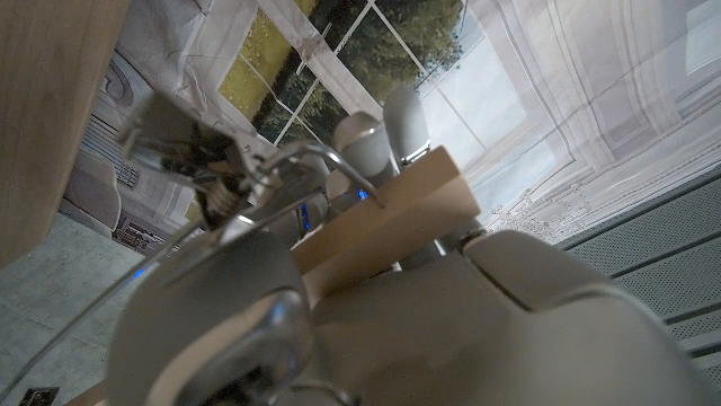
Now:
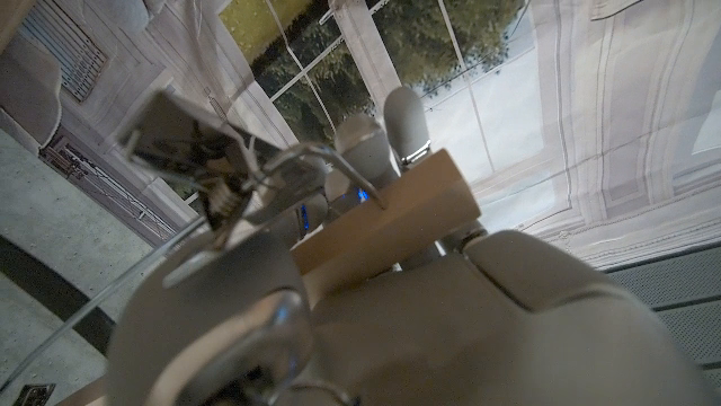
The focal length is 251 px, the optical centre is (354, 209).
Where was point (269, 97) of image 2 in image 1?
[272, 142]
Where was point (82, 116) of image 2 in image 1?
[136, 198]
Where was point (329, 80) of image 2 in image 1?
[316, 116]
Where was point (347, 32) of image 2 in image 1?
[320, 74]
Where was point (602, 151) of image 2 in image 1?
[588, 100]
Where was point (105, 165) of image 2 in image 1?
[160, 231]
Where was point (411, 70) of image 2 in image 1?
[382, 88]
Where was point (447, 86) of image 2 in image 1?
[416, 92]
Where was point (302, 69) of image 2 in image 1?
[293, 113]
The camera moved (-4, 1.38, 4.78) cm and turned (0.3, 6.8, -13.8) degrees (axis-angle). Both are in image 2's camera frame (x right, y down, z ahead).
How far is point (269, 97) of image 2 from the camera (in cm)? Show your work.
Same point in image 1: (272, 142)
Lens distortion: small, but non-square pixels can throw off triangulation
Depth by eye: about 40.3 cm
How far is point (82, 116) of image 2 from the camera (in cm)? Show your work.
Same point in image 1: (136, 198)
Lens distortion: small, but non-square pixels can throw off triangulation
Depth by eye: about 50.3 cm
